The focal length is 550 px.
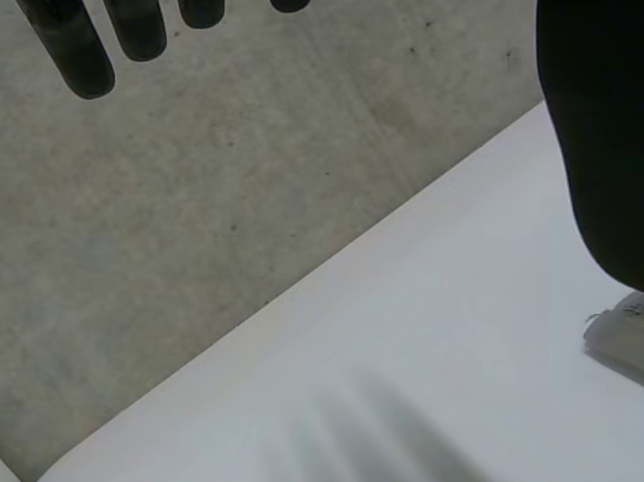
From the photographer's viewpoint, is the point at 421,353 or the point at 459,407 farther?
the point at 421,353

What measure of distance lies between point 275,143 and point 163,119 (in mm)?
131

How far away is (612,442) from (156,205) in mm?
515

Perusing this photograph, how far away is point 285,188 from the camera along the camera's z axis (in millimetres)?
659

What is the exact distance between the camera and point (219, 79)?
623mm

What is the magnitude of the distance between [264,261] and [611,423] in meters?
0.474

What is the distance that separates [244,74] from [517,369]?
18.39 inches

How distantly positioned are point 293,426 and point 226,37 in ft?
1.457

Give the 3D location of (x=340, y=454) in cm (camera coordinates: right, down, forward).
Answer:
(1.0, 12.1, 31.8)

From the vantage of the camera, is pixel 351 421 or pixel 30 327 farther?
pixel 30 327

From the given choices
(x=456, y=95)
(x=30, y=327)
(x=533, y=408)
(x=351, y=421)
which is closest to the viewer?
(x=533, y=408)

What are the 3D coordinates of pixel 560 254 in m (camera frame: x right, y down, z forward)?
(0.156, 0.008, 0.366)

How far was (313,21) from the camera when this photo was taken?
64.4cm

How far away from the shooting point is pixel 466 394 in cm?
30.0

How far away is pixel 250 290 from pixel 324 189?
0.152m

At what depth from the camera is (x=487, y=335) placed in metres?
0.334

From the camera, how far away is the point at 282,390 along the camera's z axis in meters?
0.435

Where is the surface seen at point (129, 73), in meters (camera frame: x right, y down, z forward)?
(-0.213, -0.186, 0.596)

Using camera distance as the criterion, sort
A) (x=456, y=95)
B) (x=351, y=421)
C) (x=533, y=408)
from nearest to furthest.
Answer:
(x=533, y=408)
(x=351, y=421)
(x=456, y=95)

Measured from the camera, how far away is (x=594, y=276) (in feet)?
1.062

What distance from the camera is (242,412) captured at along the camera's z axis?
44.2 centimetres

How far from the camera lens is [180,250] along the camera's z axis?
63.5cm

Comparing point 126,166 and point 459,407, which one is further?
point 126,166
